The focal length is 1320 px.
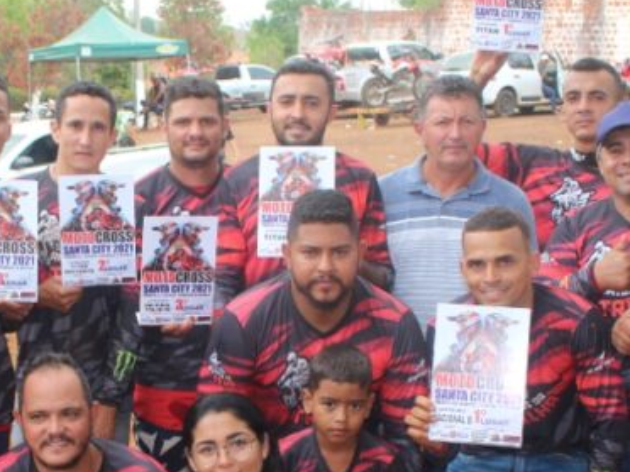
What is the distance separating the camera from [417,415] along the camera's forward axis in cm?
434

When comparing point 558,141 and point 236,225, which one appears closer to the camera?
point 236,225

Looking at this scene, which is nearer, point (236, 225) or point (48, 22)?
point (236, 225)

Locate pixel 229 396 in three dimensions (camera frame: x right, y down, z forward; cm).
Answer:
(-26, 50, 408)

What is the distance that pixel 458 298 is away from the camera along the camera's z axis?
5030mm

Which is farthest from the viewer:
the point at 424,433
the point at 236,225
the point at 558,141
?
the point at 558,141

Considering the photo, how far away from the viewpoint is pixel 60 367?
4.12 m

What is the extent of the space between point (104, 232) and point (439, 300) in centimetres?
131

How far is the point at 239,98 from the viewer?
33244 millimetres

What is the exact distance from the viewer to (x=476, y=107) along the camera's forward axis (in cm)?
522

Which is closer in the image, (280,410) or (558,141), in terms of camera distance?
(280,410)

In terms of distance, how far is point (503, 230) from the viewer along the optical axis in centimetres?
436

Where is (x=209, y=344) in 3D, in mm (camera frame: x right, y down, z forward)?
(-385, 393, 4784)

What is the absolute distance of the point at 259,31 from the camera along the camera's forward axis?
61353 mm

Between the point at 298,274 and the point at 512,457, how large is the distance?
0.96 m

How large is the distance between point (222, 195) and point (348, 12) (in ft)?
120

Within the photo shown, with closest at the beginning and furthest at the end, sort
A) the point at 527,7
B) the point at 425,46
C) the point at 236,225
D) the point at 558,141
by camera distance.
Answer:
the point at 236,225
the point at 527,7
the point at 558,141
the point at 425,46

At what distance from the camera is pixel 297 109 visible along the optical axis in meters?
5.33

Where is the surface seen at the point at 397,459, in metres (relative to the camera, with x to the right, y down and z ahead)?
(0.28, 0.76, 4.49)

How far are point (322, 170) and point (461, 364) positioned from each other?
1.13 m

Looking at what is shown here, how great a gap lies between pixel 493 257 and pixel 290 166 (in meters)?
1.02

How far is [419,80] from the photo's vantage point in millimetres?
25767

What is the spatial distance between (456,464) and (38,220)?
1.78 meters
